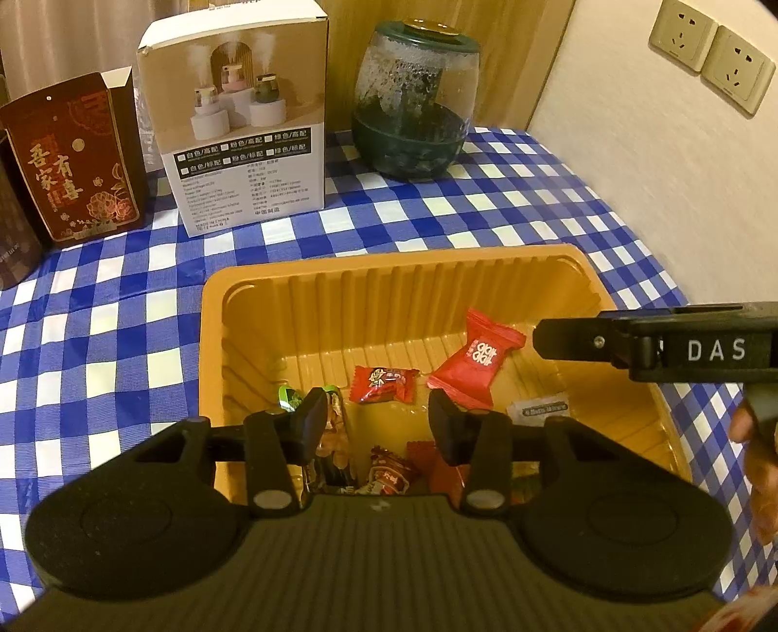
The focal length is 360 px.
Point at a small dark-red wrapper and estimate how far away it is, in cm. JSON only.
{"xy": [371, 385], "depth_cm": 23.0}
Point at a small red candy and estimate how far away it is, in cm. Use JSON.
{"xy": [466, 376], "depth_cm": 23.3}
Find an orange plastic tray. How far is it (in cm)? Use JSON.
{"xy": [295, 323], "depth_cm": 23.0}
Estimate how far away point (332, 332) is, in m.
0.242
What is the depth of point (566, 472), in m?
0.063
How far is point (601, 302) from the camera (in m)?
0.232
